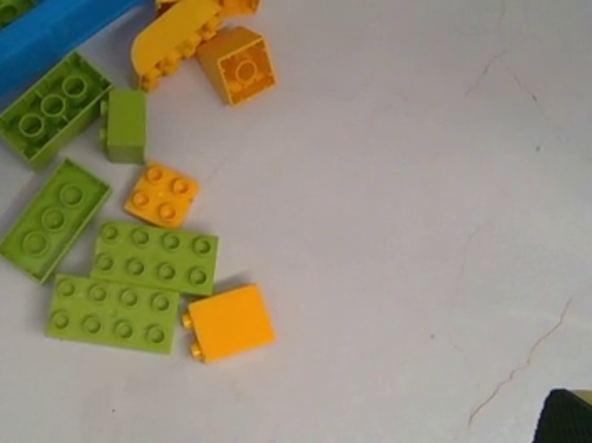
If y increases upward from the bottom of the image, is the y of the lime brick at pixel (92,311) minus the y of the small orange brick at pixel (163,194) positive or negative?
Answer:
negative
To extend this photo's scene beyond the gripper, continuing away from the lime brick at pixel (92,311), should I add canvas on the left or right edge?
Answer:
right
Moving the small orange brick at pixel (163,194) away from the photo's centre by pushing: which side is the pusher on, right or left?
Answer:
right
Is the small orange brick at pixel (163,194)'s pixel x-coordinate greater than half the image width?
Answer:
no
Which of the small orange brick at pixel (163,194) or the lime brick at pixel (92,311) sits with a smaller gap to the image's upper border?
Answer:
the small orange brick
